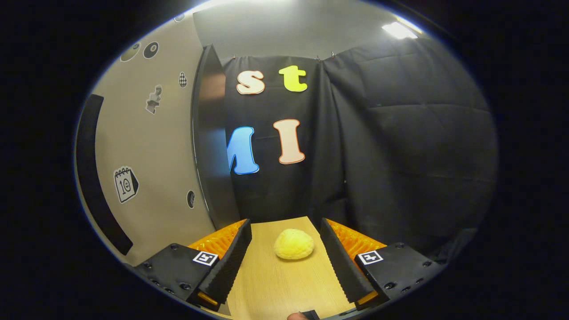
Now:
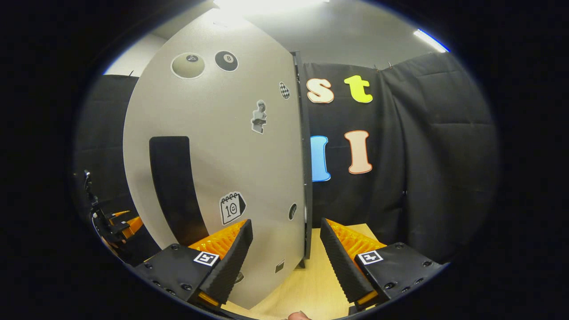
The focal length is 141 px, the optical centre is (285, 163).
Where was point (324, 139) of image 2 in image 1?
[250, 130]
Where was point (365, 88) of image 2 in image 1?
[300, 77]
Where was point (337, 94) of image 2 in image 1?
[269, 84]
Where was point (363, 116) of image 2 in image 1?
[296, 105]
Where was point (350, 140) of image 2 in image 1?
[279, 130]
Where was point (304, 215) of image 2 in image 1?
[205, 205]
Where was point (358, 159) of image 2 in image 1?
[289, 149]
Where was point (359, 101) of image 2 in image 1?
[292, 90]
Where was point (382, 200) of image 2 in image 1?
[323, 190]
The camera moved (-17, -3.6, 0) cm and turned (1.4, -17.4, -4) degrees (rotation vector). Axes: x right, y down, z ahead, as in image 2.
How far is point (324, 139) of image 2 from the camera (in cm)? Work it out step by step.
Same point in image 1: (250, 130)
Lens distortion: too large to triangulate
Estimated depth ~ 77.7 cm
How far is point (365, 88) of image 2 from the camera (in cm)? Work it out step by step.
Same point in image 1: (300, 77)
Lens distortion: too large to triangulate
Estimated depth ~ 77.1 cm
